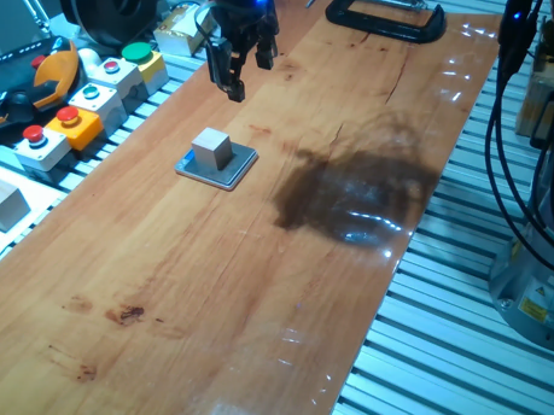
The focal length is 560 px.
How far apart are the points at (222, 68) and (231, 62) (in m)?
0.033
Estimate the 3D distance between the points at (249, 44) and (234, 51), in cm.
2.3
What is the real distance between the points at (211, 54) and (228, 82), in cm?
4.4
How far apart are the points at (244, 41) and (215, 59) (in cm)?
4.9
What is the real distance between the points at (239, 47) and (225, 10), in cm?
5.9
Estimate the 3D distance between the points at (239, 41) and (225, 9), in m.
0.053
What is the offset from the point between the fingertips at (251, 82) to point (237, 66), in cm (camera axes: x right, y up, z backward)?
-1.1, 0.6, 7.4
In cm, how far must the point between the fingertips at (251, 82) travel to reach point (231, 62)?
7.5
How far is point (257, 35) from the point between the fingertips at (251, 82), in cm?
7.7
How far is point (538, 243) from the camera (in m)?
0.703
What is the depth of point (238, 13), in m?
0.717
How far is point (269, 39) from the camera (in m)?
0.826
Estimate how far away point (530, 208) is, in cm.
72.7
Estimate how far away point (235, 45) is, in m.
0.752
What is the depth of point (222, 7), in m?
0.715
